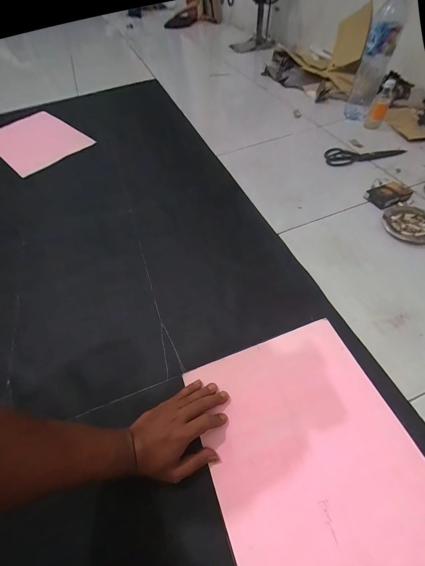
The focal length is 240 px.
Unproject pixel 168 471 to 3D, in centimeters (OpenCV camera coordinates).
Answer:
(-5.9, 25.2, 31.5)

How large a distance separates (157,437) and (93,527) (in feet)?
0.548

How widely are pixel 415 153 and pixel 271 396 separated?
2.718 ft

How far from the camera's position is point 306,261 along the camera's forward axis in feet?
1.776

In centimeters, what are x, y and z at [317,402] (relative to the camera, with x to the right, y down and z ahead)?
(17.2, 19.5, 38.7)

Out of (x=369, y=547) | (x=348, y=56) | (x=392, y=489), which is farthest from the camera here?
(x=348, y=56)

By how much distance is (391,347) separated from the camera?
1.379ft

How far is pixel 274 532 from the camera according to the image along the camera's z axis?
11.84 inches

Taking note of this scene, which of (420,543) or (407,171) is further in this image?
(407,171)

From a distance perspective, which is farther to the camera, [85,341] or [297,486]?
[85,341]

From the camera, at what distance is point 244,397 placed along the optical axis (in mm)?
400

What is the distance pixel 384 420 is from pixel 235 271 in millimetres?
413

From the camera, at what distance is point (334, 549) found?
0.949 feet

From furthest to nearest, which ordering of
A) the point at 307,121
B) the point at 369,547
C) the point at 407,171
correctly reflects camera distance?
the point at 307,121
the point at 407,171
the point at 369,547

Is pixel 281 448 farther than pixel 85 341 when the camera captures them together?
No

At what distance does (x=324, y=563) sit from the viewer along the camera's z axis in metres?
0.284

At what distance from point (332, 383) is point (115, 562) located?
39.7 centimetres

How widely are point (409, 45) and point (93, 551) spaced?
1516mm

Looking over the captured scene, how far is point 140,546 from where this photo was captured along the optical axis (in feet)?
1.078

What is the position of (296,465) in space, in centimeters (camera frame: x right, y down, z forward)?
(12.1, 26.2, 33.9)

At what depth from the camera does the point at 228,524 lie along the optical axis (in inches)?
12.13

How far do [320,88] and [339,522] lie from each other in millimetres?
1329

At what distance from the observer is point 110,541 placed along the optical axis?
12.97 inches
